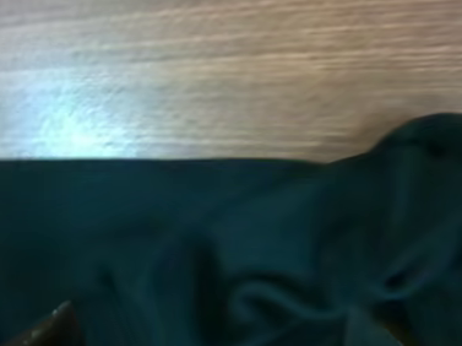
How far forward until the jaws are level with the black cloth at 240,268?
92 mm
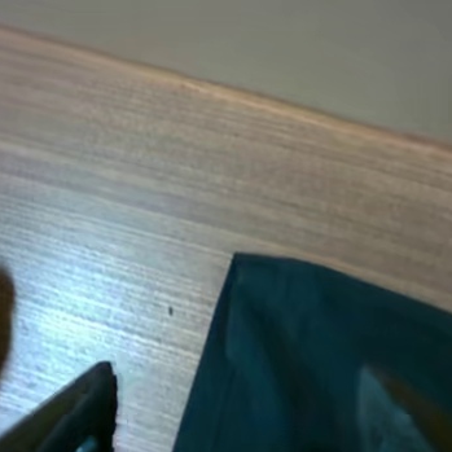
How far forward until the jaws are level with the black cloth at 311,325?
112 mm
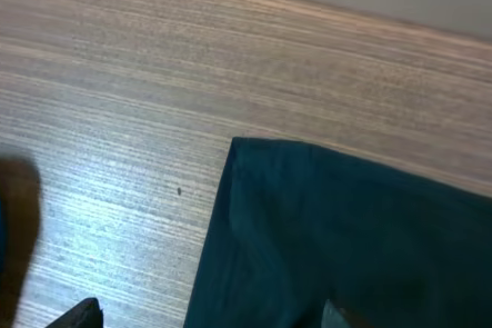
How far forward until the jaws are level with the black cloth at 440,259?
88 mm
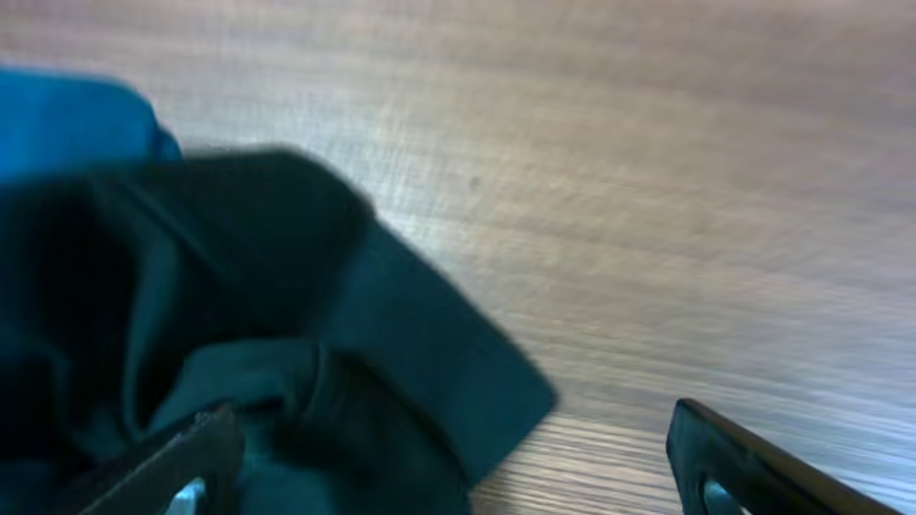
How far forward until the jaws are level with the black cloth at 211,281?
48 mm
